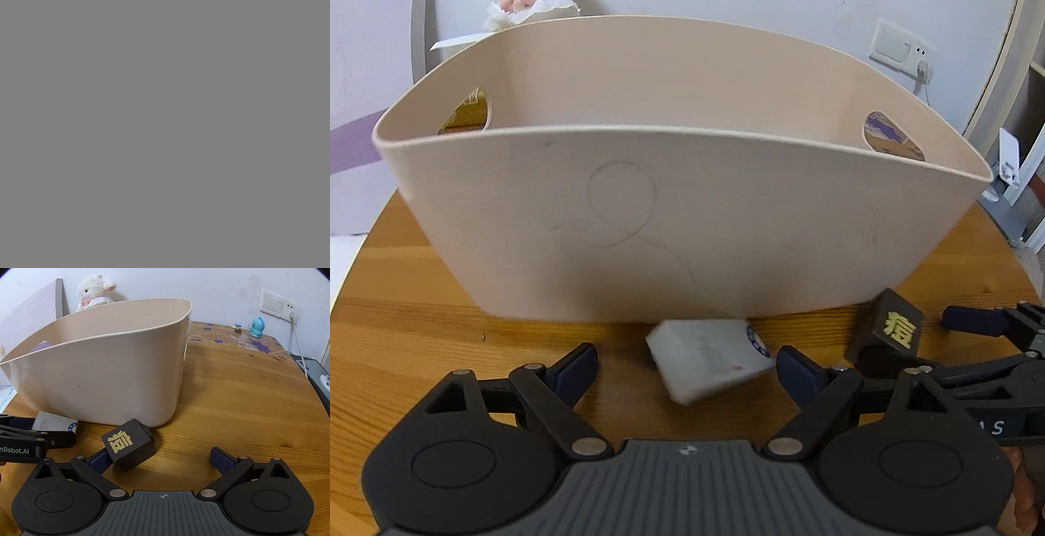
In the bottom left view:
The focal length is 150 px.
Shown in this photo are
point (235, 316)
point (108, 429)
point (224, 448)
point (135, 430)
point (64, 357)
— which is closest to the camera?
point (64, 357)

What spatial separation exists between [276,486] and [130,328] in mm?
314

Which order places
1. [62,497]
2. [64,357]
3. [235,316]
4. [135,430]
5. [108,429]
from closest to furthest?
[62,497], [64,357], [135,430], [108,429], [235,316]

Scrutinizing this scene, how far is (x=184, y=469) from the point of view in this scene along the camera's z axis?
0.150 meters

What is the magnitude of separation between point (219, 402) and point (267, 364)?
0.664 feet

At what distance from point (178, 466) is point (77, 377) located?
0.129 meters

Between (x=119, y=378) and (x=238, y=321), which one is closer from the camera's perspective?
(x=119, y=378)

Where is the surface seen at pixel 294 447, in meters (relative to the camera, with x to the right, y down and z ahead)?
(0.176, 0.046, 0.153)

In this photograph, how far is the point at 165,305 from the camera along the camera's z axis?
22.1 cm

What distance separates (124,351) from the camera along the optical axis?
0.092 m

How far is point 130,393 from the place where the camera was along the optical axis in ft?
0.413

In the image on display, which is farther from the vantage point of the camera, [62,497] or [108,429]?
[108,429]

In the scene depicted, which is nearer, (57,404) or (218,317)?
(57,404)

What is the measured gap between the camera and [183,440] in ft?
0.569

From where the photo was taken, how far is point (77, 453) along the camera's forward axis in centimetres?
16.2

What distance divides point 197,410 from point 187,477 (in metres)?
0.093

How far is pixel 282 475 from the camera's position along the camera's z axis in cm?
6.6

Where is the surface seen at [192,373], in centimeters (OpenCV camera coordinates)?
(4.7, -6.8, 25.7)

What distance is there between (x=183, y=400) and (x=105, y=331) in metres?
0.221

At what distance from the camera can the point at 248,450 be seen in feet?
0.521

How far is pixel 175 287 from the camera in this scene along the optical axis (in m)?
0.398

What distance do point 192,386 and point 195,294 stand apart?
40.9 cm

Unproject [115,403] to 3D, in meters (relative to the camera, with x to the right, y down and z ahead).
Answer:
(-0.046, -0.010, 0.138)
